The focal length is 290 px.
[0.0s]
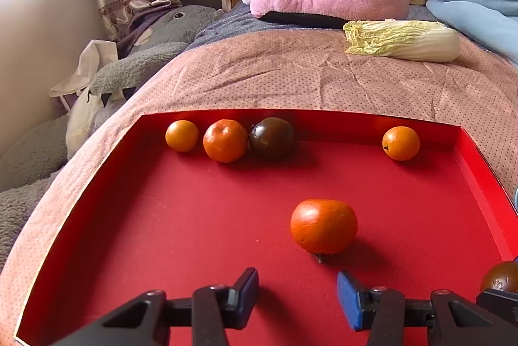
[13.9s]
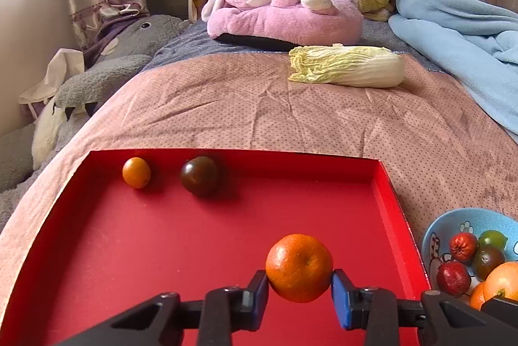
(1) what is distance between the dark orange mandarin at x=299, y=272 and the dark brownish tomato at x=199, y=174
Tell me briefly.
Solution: Roughly 0.165 meters in a straight line.
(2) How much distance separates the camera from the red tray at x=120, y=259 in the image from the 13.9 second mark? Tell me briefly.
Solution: Roughly 0.215 meters from the viewpoint.
